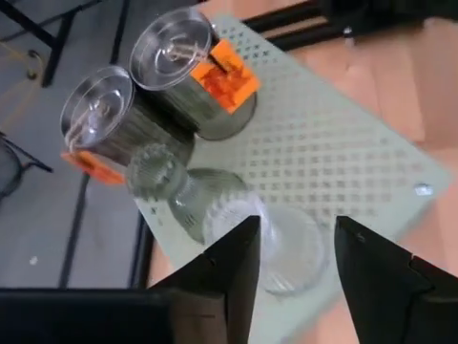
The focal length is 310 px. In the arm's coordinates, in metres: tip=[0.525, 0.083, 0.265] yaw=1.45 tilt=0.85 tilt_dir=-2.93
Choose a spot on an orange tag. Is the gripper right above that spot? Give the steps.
Orange tag: pixel (230, 84)
Where the gripper would land: (364, 290)
Gap right in the image: about -0.065 m
Gap up in the image: about 0.136 m
Image right, in the arm's axes = (cos(yaw), sin(yaw)) = (cos(1.45), sin(1.45)) = (0.121, 0.993)
Image up, in the arm's axes = (-sin(yaw), cos(yaw)) = (-0.993, 0.121)
Move = gap right * image right + gap up * image up = -0.065 * (0.121, 0.993) + 0.136 * (-0.993, 0.121) = (-0.143, -0.048) m
Target = tip + move = (0.525, 0.083) + (-0.143, -0.048) = (0.382, 0.035) m
Distance to move = sqrt((-0.143)^2 + (-0.048)^2) = 0.151 m
Lined up (within 0.02 m)? 0.151 >= 0.02, so no
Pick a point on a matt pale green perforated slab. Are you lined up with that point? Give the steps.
Matt pale green perforated slab: pixel (325, 161)
Where the gripper would land: (364, 290)
Gap right in the image: about -0.008 m
Gap up in the image: about 0.089 m
Image right, in the arm's axes = (cos(yaw), sin(yaw)) = (cos(1.45), sin(1.45)) = (0.121, 0.993)
Image up, in the arm's axes = (-sin(yaw), cos(yaw)) = (-0.993, 0.121)
Move = gap right * image right + gap up * image up = -0.008 * (0.121, 0.993) + 0.089 * (-0.993, 0.121) = (-0.089, 0.003) m
Target = tip + move = (0.525, 0.083) + (-0.089, 0.003) = (0.436, 0.086) m
Distance to move = sqrt((-0.089)^2 + 0.003^2) = 0.089 m
Lined up (within 0.02 m)? 0.089 >= 0.02, so no
